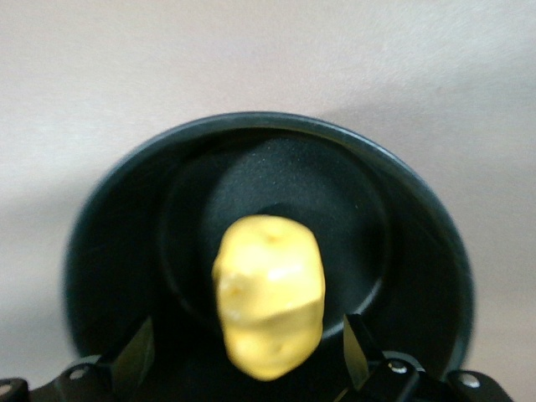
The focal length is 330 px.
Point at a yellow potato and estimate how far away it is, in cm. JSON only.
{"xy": [270, 293], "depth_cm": 15.7}
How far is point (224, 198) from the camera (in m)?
0.208
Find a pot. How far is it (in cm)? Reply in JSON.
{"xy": [402, 243], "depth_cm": 19.7}
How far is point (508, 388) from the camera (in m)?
0.228
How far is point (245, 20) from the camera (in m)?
0.184
